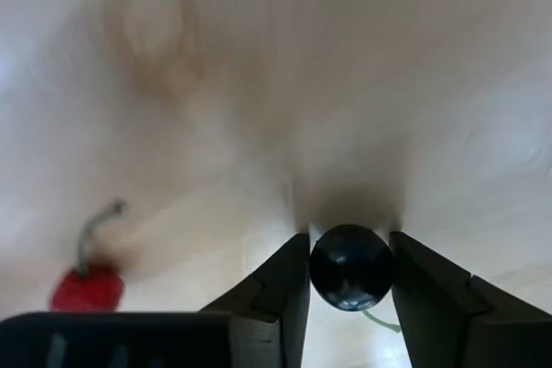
Would a ruler show the dark round berry as wider than 6.1 centimeters?
(a) Yes
(b) No
=> b
From the camera, how far is the dark round berry?
(a) 17 centimeters
(b) 9 centimeters
(c) 31 centimeters
=> b
how far apart the small red fruit at pixel column 85, row 289 and the dark round berry at pixel column 353, row 267
(a) 2 centimeters
(b) 9 centimeters
(c) 4 centimeters
=> b
